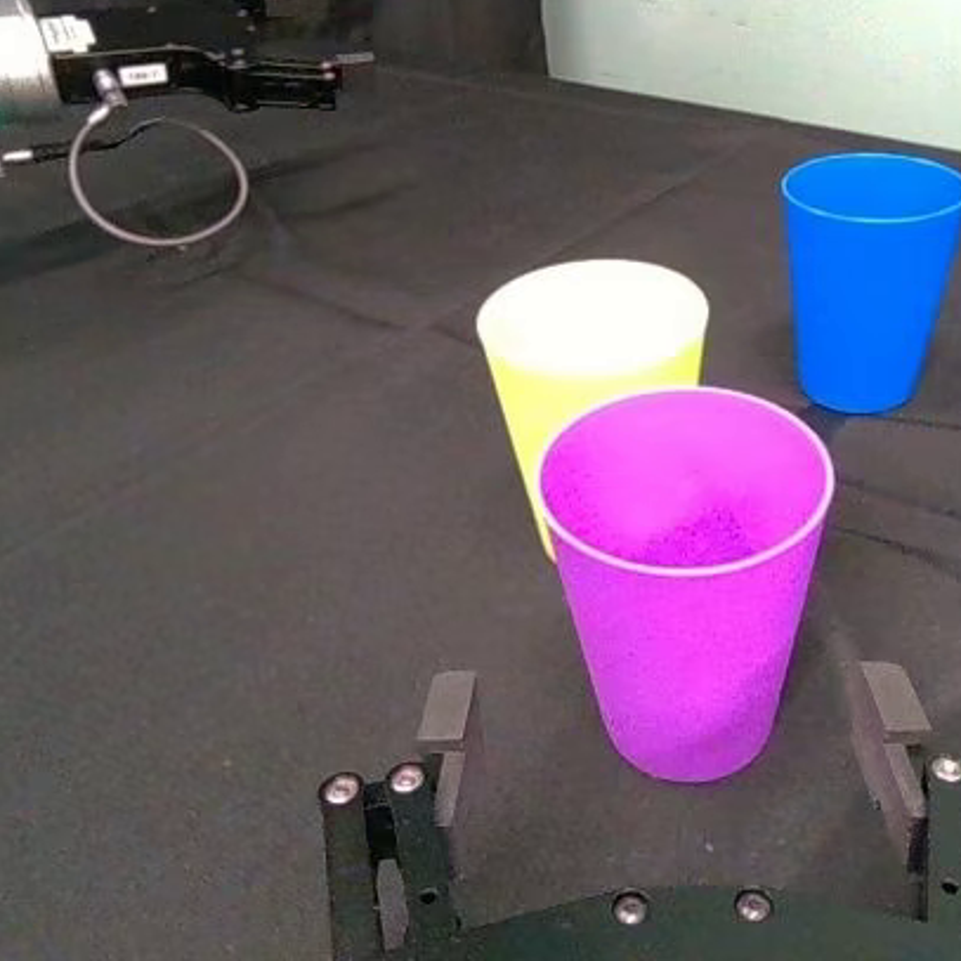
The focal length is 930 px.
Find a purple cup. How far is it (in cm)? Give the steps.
Pixel: (685, 499)
Opposite edges: (617, 747), (710, 388)
Size in the image = √((710 − 617)² + (747 − 388)²) = 371 px
Actual size ≈ 9.0 cm
Depth = focal length × actual size / size in the image = 930 × 9.0 / 371 = 22.6 cm
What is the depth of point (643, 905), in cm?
11.8
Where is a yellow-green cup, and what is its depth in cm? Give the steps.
Pixel: (582, 334)
Opposite edges: (505, 424), (699, 366)
Size in the image = √((699 − 505)² + (424 − 366)²) = 202 px
Actual size ≈ 5.7 cm
Depth = focal length × actual size / size in the image = 930 × 5.7 / 202 = 26.2 cm
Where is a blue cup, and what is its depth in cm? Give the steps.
Pixel: (865, 329)
Opposite edges: (875, 154), (875, 412)
Size in the image = 412 − 154 = 258 px
Actual size ≈ 9.7 cm
Depth = focal length × actual size / size in the image = 930 × 9.7 / 258 = 35.0 cm
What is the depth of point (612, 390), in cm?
23.3
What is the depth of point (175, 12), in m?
0.47
